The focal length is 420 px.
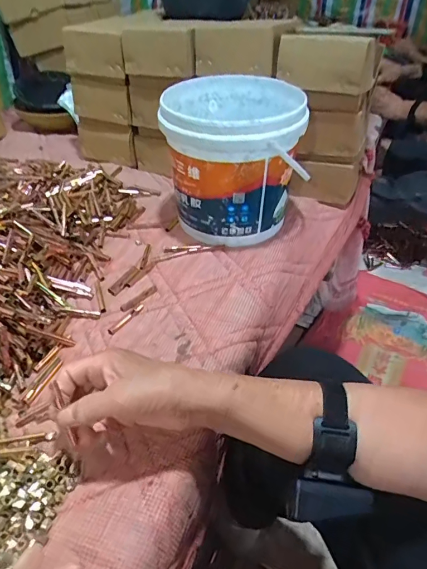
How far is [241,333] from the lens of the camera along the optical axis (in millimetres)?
506

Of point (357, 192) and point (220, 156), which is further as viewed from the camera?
point (357, 192)

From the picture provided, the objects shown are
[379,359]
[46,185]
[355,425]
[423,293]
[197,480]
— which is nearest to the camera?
[355,425]

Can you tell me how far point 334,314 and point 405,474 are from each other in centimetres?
85.9

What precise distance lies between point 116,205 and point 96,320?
288 mm

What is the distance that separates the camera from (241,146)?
1.741 feet

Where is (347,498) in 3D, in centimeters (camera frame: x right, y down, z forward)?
(11.1, 17.8, 34.6)

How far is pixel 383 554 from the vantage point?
0.372 meters

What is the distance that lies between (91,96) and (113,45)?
0.350 feet

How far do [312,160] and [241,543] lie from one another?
0.701 m

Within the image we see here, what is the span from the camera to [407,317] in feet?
4.069

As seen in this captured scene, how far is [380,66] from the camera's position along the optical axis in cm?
122.1

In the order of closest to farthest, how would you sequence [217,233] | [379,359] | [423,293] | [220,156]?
[220,156], [217,233], [379,359], [423,293]

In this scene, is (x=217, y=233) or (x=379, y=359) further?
(x=379, y=359)

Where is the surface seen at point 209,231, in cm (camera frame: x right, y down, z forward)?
(-0.6, -8.1, 63.4)

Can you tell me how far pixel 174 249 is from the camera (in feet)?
2.094

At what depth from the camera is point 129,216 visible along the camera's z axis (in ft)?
2.293

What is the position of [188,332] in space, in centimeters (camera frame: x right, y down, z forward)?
(-3.0, 5.8, 50.7)

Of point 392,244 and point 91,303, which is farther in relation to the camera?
point 392,244

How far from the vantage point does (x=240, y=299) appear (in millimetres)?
550

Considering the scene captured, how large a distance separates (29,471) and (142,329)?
195mm

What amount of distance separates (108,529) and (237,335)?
0.242 meters

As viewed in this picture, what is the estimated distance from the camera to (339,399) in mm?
365
